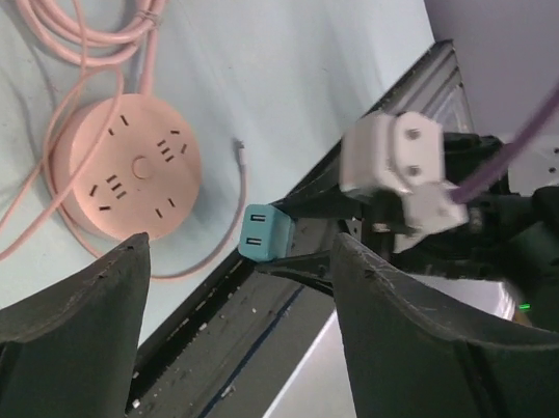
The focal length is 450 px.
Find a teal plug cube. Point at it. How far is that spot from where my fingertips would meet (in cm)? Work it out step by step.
Where the fingertips would meet: at (239, 242), depth ~ 14.9 cm
Teal plug cube: at (267, 226), depth ~ 33.6 cm
Forward = object depth - fingertip depth = 33.6 - 14.9 = 18.7 cm
Right of the fingertips ~ 1.9 cm
Down from the fingertips ~ 1.2 cm
Distance = sqrt(forward**2 + right**2 + down**2) = sqrt(18.7**2 + 1.9**2 + 1.2**2) = 18.8 cm
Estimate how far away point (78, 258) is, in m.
0.301
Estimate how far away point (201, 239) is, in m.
0.372
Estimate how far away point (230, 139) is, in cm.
39.5
